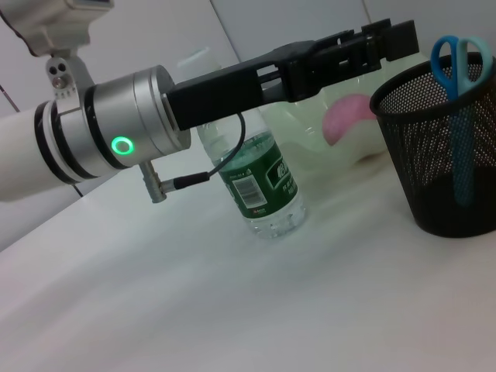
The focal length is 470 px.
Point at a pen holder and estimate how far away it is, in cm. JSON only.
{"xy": [442, 163], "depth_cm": 31.0}
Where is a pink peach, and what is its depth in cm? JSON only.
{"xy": [348, 123], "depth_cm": 47.0}
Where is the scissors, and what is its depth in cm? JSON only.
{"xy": [461, 70], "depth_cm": 31.9}
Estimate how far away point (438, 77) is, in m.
0.339
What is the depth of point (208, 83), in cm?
28.3
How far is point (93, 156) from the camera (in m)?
0.304
